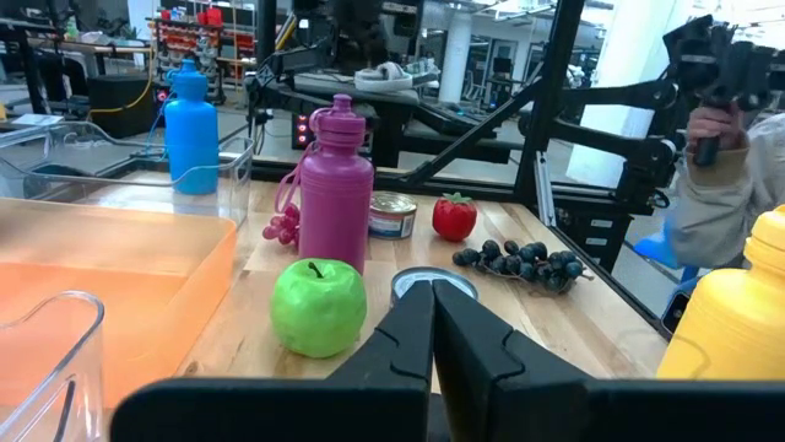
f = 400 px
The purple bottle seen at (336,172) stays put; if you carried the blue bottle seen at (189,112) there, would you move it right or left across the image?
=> right
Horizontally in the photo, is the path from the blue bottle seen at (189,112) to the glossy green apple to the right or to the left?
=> right
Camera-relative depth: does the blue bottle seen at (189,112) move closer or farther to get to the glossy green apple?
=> closer
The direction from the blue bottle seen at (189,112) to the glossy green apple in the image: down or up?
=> down
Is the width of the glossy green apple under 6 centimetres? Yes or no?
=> no
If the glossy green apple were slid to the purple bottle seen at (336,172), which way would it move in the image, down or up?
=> up
